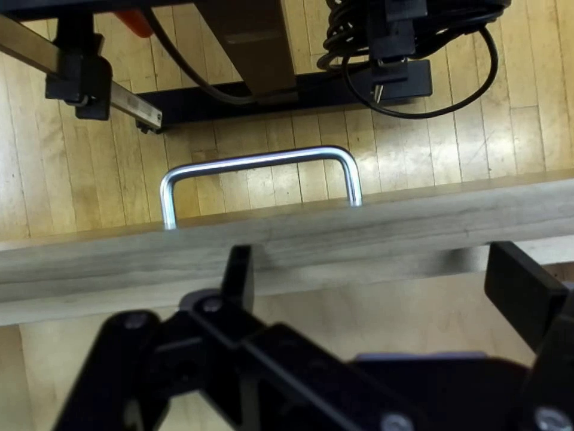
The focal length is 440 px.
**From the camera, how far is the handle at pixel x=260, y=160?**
234 millimeters

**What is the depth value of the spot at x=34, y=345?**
285 millimeters

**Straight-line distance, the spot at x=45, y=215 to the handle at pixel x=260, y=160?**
945 millimeters

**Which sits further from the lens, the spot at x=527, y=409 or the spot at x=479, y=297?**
the spot at x=479, y=297

